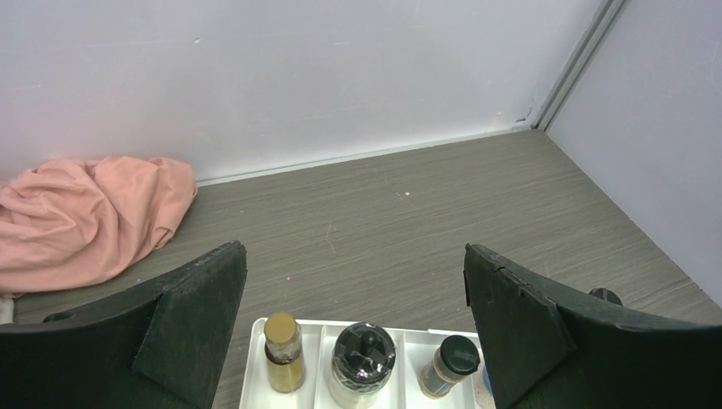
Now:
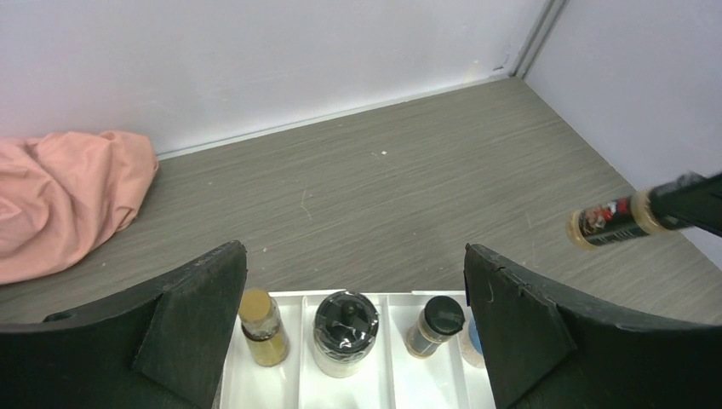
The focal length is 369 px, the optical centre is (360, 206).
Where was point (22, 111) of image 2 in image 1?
[87, 136]
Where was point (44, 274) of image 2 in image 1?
[85, 285]
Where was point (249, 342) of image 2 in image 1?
[270, 365]
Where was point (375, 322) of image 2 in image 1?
[392, 355]
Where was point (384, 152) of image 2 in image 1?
[407, 193]
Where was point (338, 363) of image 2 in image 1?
[353, 393]
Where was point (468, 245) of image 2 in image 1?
on the gripper
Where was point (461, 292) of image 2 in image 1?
[477, 335]
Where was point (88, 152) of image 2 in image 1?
[138, 175]
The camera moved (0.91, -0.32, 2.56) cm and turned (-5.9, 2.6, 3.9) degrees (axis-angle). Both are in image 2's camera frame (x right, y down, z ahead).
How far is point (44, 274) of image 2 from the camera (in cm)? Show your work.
Same point in image 1: (85, 285)
Lens distortion: small
Without the rotation = (85, 285) rotated by (5.9, -2.6, -3.9) degrees = (69, 267)
Parallax in x = 69 − 44 = 25 px
Pixels from centre = 69 − 360 = -291 px
Depth = (focal length × move right − pixels from centre × move ahead) / parallax = (369 × 0.91 − (-291) × 2.56) / 25 = (335.79 − (-744.96)) / 25 = 1080.75 / 25 = 43.2 cm
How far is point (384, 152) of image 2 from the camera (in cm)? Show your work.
Same point in image 1: (407, 193)
Lens distortion: small
Without the rotation = (407, 193) rotated by (5.9, -2.6, -3.9) degrees = (388, 152)
Parallax in x = 388 − 384 = 4 px, too small to triangulate
Depth by eye ≈ 63.4 cm
